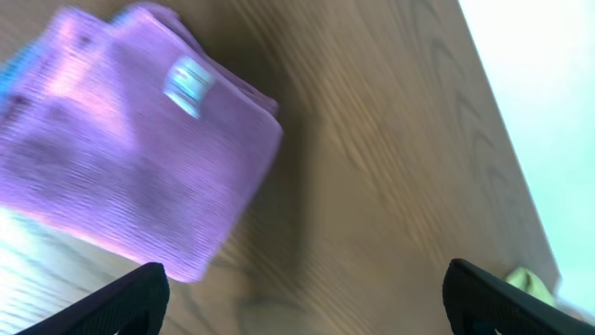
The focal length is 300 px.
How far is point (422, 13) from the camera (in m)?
0.450
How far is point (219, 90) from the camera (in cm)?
20.5
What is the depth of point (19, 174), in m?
0.148
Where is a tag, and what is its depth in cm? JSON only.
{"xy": [189, 83], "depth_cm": 19.1}
